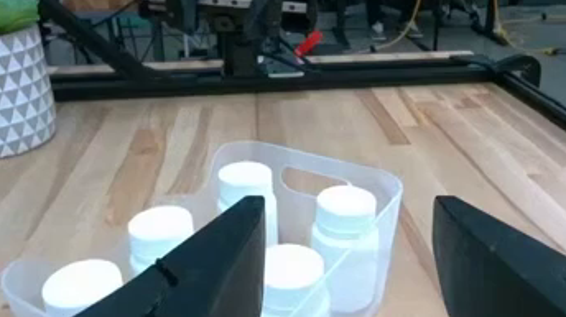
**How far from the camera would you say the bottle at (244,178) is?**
351 mm

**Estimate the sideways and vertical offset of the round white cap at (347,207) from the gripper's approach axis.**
Right: 11 mm, then down: 94 mm

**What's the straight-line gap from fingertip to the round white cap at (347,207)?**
208 mm

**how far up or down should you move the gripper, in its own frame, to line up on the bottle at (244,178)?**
Down: 93 mm

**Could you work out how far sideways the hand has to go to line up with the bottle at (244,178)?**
Left: 54 mm

